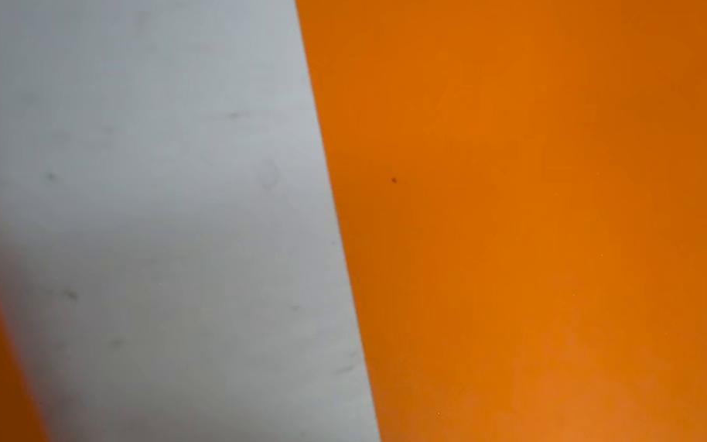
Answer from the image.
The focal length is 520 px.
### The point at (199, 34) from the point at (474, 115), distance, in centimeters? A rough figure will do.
5

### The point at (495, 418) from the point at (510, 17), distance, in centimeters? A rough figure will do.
7

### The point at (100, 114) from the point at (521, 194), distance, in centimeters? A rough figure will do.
7

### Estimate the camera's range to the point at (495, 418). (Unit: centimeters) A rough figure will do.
10

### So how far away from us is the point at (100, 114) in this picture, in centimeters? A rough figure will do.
8

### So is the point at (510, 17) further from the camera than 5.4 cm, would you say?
yes

